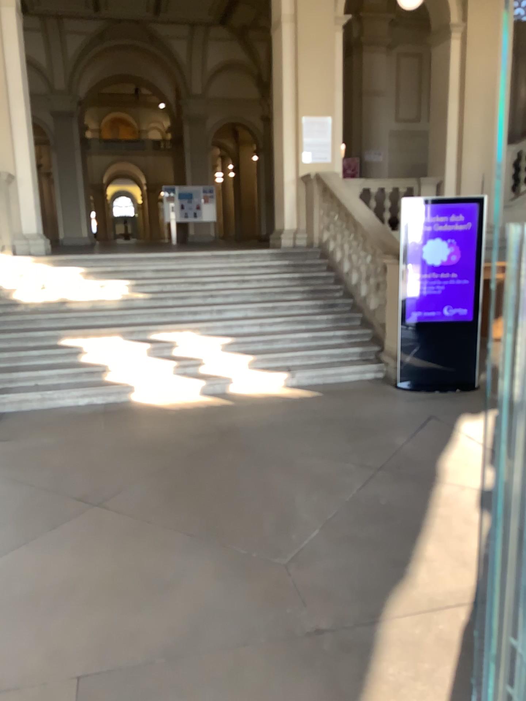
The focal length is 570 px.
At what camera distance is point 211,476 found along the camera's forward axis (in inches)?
144

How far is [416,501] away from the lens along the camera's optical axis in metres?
3.27

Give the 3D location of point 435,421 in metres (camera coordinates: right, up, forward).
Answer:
(1.38, -0.63, 4.55)

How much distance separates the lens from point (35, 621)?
90.8 inches

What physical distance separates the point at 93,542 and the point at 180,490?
0.68 metres

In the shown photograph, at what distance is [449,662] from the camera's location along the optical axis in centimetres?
205

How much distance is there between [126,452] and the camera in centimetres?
409

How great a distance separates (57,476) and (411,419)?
2.70 metres

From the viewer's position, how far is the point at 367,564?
2.66 m

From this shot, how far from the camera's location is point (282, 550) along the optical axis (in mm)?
2783

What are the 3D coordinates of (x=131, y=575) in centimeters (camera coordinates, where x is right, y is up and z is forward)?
(-59, -106, 262)

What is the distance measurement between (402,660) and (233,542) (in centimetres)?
105

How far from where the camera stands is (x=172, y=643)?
2.18 meters

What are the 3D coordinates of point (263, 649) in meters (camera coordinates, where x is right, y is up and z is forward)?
(0.00, -1.14, 2.13)

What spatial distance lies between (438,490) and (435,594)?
3.33ft

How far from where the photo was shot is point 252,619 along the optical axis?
7.54 feet
